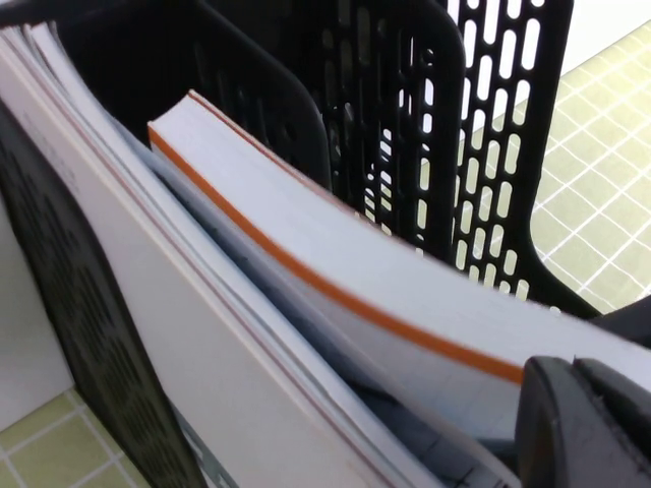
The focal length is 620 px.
- i need the depth for point (4, 215)
- Roughly 11.2 in.
- Depth check: which is nearer the camera, point (119, 49) or point (281, 344)?
- Point (281, 344).
- Please tell me the depth of point (608, 411) as seen from the camera.
- Roughly 3.6 in.
